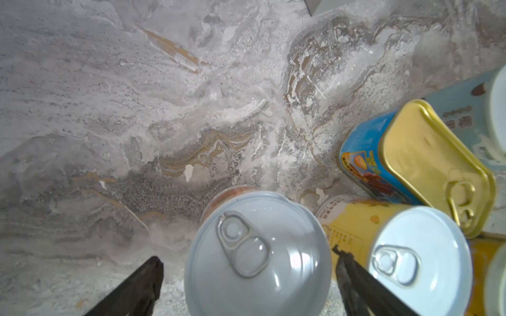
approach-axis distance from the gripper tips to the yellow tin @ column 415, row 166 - 47 mm
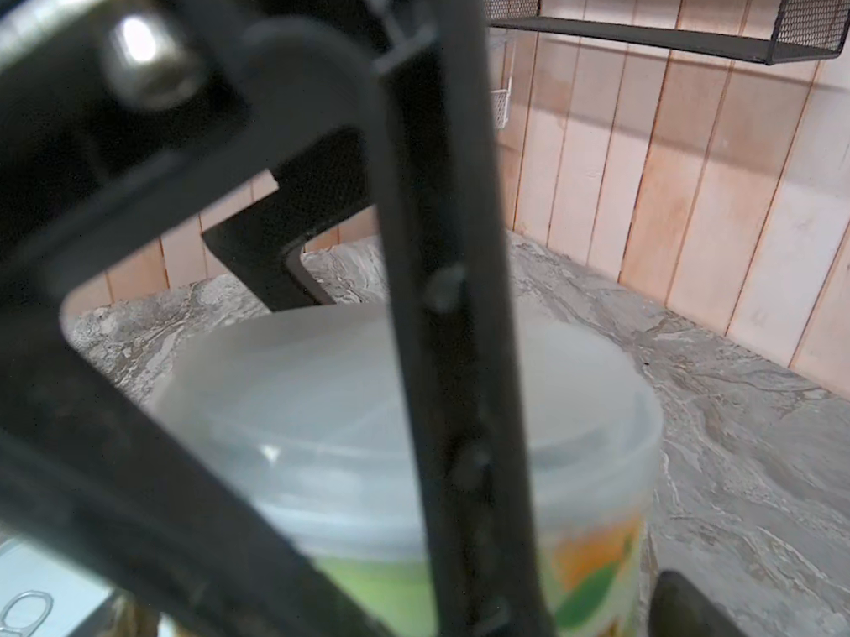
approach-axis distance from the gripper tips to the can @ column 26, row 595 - 114 mm
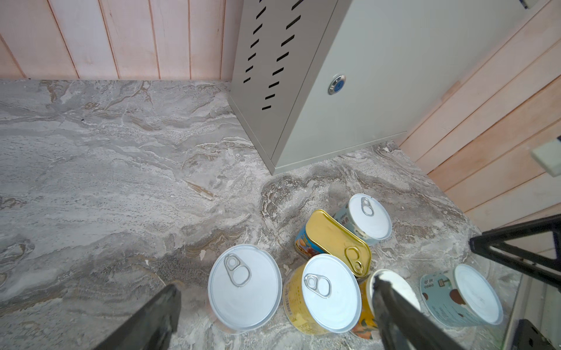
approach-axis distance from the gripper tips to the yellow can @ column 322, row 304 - 72 mm
